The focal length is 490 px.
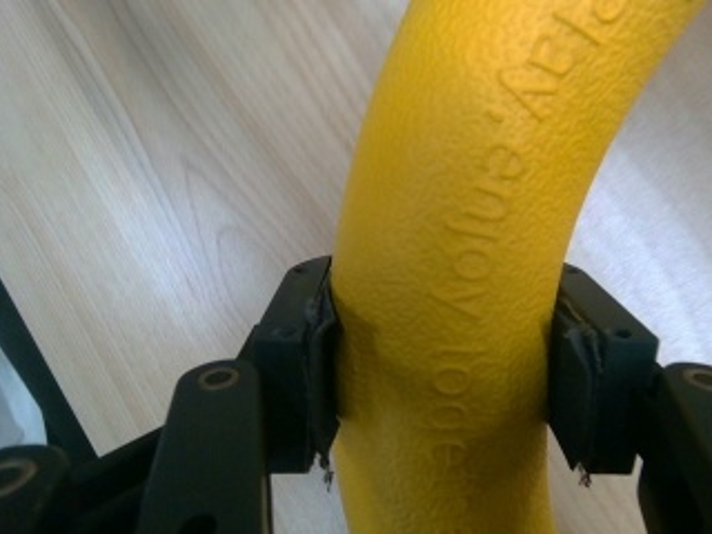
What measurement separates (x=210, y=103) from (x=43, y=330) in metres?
0.121

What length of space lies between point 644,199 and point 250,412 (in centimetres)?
14.4

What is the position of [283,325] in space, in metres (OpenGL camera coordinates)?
(-0.011, -0.009, -0.076)

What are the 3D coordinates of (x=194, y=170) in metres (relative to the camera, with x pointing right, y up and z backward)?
(-0.063, 0.038, -0.193)

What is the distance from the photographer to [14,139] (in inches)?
8.49

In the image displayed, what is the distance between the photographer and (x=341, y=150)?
0.177m

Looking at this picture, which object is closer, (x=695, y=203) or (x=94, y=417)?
(x=695, y=203)

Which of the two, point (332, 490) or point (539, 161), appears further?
point (332, 490)

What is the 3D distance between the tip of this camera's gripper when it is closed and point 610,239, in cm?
8.1

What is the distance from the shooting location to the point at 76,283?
0.210 m

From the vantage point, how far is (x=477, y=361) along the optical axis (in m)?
0.070

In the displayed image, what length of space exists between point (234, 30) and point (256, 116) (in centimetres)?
3.5

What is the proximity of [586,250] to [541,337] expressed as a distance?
96 millimetres

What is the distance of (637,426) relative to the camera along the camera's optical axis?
0.069 m

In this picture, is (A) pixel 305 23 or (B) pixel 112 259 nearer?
(A) pixel 305 23

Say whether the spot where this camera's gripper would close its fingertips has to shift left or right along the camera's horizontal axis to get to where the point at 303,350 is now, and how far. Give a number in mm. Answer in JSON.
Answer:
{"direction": "left", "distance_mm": 25}

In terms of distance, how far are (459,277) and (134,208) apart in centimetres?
17.1

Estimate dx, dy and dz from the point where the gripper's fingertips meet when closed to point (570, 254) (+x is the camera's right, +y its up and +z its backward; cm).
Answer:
(5.5, 1.1, -4.6)

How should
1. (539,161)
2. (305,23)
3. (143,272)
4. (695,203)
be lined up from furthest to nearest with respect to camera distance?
(143,272) > (305,23) > (695,203) > (539,161)

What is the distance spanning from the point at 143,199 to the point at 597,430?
0.185 meters

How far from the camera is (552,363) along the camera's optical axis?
0.254 ft

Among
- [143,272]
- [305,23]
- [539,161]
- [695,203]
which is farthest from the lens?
[143,272]

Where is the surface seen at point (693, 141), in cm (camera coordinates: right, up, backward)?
(10.8, 4.0, -14.6)

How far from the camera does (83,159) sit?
0.679 feet

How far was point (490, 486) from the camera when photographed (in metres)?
0.076

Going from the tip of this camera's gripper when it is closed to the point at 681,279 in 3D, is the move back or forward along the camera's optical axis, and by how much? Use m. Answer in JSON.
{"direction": "forward", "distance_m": 0.037}

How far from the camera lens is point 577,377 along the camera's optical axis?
71 mm
